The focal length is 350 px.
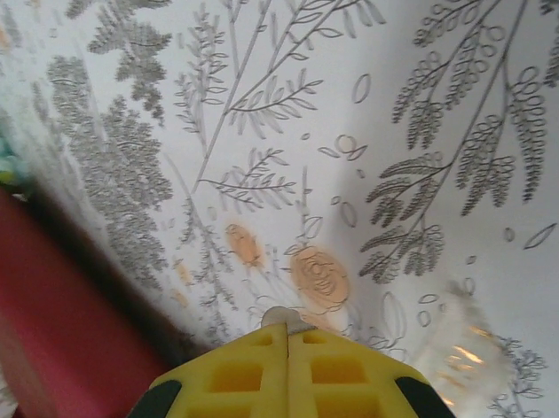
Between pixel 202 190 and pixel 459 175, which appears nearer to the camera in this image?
pixel 459 175

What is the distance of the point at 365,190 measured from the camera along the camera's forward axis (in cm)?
10.5

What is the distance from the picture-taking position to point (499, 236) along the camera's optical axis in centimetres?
8.7

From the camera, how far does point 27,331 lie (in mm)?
216

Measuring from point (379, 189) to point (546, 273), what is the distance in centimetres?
4.6

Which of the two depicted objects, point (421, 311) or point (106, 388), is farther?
point (106, 388)

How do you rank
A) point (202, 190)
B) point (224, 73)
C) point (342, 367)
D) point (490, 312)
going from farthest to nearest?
point (202, 190)
point (224, 73)
point (490, 312)
point (342, 367)

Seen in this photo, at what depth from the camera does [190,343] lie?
24.9 cm

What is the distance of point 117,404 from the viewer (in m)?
0.20

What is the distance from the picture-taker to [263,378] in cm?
6.4

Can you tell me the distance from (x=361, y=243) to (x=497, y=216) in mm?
42

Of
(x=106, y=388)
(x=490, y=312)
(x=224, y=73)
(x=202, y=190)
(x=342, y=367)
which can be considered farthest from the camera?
(x=106, y=388)

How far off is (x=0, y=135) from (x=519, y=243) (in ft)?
1.24

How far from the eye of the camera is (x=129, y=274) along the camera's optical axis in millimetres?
262

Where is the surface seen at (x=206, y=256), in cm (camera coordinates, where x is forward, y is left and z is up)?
(18.0, 3.8, -2.5)

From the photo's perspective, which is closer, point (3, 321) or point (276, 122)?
point (276, 122)

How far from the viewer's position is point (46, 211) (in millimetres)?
320

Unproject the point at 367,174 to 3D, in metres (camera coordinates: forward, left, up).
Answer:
(0.102, -0.026, 0.010)

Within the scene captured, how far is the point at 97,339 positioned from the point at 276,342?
0.639ft

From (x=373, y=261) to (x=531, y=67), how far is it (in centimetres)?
6.8

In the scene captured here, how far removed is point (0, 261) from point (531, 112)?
292 mm

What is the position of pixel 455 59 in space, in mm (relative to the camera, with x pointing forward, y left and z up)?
(76, -39, 33)

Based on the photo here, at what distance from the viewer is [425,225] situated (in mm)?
98
